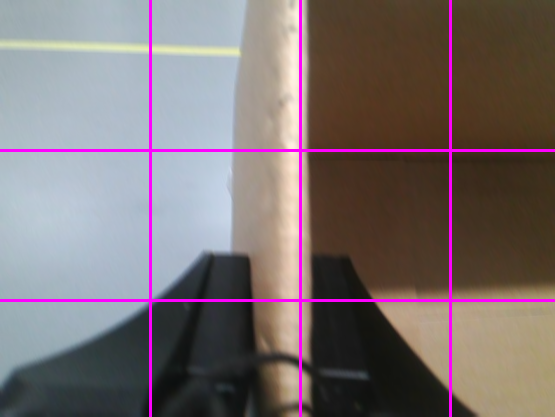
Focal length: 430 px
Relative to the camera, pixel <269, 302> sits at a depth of 8.6 centimetres.
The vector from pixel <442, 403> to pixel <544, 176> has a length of 39.0 centimetres.
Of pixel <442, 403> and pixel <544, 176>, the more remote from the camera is pixel <544, 176>.
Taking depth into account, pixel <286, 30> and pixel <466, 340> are 30.4 centimetres apart.
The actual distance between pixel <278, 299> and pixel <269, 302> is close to 0.3 centimetres.
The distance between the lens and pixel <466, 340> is 32.3 centimetres.
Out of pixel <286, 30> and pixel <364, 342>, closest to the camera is pixel <364, 342>.
